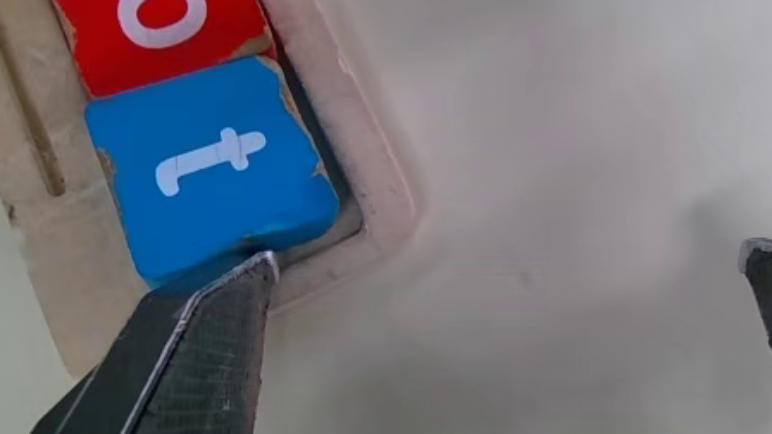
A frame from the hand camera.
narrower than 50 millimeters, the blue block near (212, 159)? Yes
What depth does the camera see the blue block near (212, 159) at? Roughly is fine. ~105 millimeters
